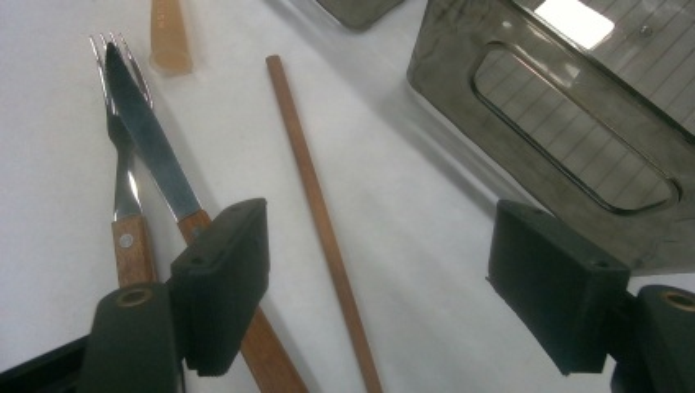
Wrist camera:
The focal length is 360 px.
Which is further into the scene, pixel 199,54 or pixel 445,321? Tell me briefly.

Given pixel 199,54 and pixel 445,321, the farther one from the lens is pixel 199,54.

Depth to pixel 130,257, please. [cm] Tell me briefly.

Pixel 130,257 lies at roughly 15.0 cm from the camera.

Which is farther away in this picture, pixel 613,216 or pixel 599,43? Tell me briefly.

Given pixel 613,216 and pixel 599,43, the farther one from the lens is pixel 599,43.

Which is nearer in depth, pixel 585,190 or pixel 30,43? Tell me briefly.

Between pixel 585,190 and pixel 30,43, the one that comes first in depth is pixel 585,190.

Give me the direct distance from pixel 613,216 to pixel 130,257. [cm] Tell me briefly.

The distance separating pixel 613,216 and pixel 130,257 is roughly 20.1 cm.

